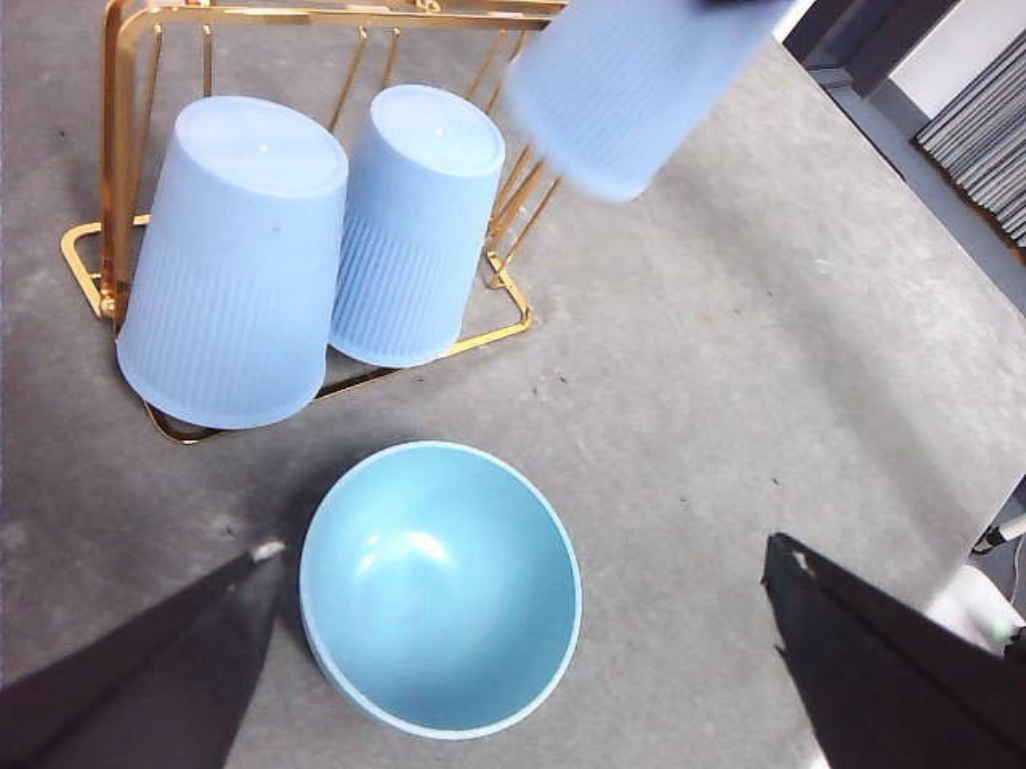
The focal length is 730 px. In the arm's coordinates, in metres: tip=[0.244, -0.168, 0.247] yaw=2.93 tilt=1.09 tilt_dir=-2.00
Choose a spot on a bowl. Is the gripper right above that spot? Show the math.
Bowl: at (441, 585)
Where the gripper would land: below the image
Gap right in the image ≈ 0.043 m
Gap up in the image ≈ 0.088 m
Image right, in the arm's axes = (cos(yaw), sin(yaw)) = (cos(2.93), sin(2.93)) = (-0.978, 0.210)
Image up, in the arm's axes = (-sin(yaw), cos(yaw)) = (-0.210, -0.978)
Move = gap right · image right + gap up · image up = 0.043 · (-0.978, 0.210) + 0.088 · (-0.210, -0.978) = (-0.061, -0.077) m
Goal = tip + move = (0.244, -0.168) + (-0.061, -0.077) = (0.183, -0.245) m
Length of the move = √((-0.061)² + (-0.077)²) = 0.098 m
Lined up (within 0.02 m)? 0.098 ≥ 0.02, so no
